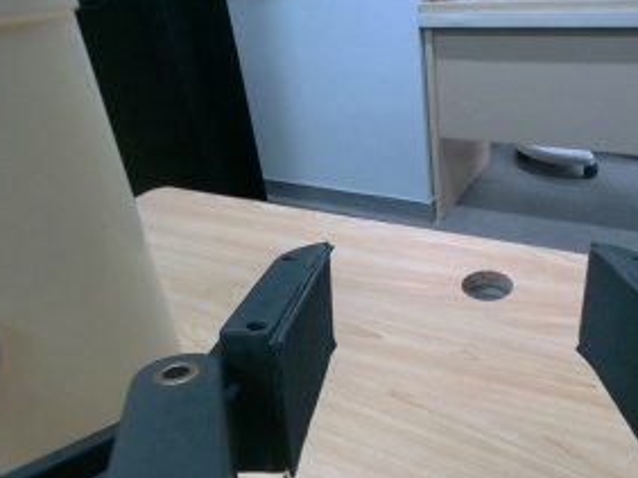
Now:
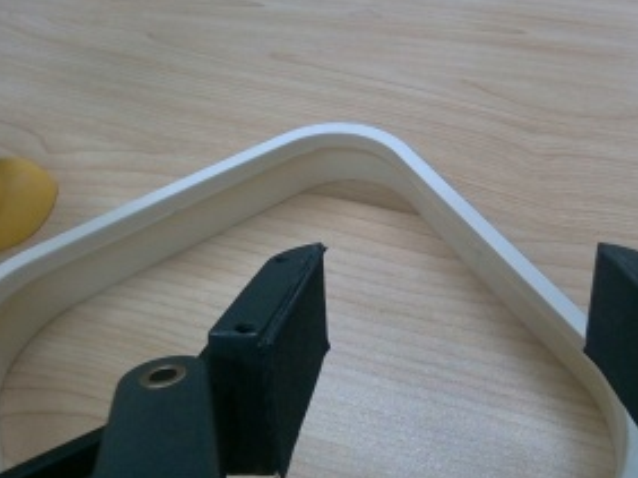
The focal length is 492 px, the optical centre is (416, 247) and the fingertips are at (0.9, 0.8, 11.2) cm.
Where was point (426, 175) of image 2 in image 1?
out of view
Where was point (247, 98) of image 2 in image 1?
[373, 438]
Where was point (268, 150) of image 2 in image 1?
out of view
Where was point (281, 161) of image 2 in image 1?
out of view
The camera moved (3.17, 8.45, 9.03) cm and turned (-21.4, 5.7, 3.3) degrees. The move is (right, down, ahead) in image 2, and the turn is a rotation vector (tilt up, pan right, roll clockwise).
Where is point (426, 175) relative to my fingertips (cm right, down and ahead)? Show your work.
Same point in image 1: out of view, so can't triangulate
Depth ≈ 17.9 cm
Right of the camera = (x - centre x) · depth / focal length = (426 - 416) · 17.9 / 492 = 0.4 cm
Down from the camera = (y - centre y) · depth / focal length = (175 - 247) · 17.9 / 492 = -2.6 cm
Offset = (right, down, depth) - fingertips = (0.4, -2.6, 17.9) - (0.9, 0.8, 11.2) = (-0.5, -3.4, 6.7) cm
Would the fingertips close on that exact spot? no
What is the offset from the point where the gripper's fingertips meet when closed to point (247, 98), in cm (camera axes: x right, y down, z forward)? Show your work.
Same point in image 1: (373, 438)
Lens distortion: small
Corrected for the turn = (373, 438) rotated by (21.4, -5.7, -3.3) degrees = (333, 250)
Shift in y = 250 - 98 = 152 px
Pixels from centre = 250 - 247 = 3 px
Depth = (focal length · move down - pixels from centre · move ahead) / shift = (492 · 8.45 - 3 · 9.03) / 152 = (4157.4 - 27.09) / 152 = 4130.31 / 152 = 27.2 cm
Right of the camera = (x - centre x) · depth / focal length = (247 - 416) · 27.2 / 492 = -9.3 cm
Down from the camera = (y - centre y) · depth / focal length = (98 - 247) · 27.2 / 492 = -8.2 cm
Offset = (right, down, depth) - fingertips = (-9.3, -8.2, 27.2) - (0.9, 0.8, 11.2) = (-10.2, -9.0, 16.0) cm
Would the fingertips close on that exact spot? no
